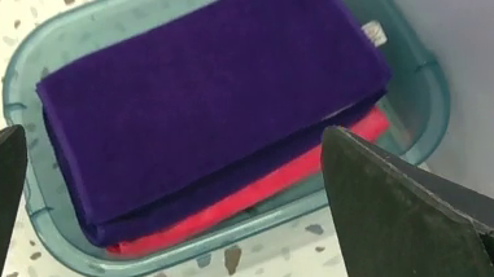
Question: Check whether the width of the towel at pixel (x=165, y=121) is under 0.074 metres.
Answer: No

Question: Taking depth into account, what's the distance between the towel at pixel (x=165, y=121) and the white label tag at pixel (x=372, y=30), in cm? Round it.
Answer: 21 centimetres

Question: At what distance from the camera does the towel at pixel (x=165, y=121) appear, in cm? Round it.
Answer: 45 centimetres

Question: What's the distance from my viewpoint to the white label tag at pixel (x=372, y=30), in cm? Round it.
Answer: 48 centimetres

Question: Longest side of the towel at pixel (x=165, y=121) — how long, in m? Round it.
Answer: 0.30 metres

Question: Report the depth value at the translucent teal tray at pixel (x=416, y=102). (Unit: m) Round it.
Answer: 0.44 metres

